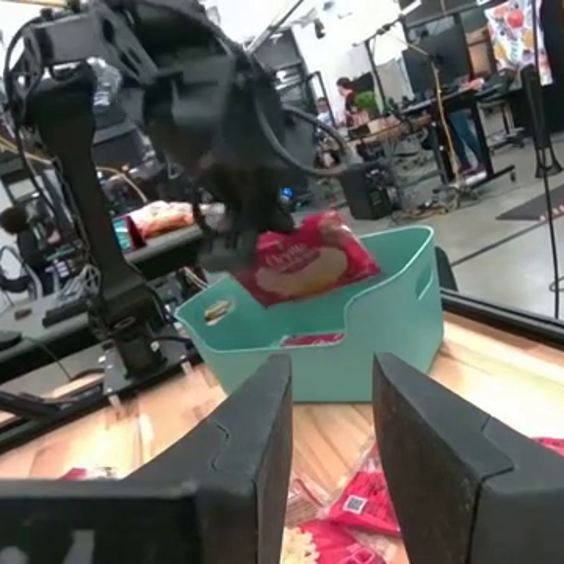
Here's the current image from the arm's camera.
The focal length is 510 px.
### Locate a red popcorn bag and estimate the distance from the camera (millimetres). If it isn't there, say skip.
[296, 260], 537 mm

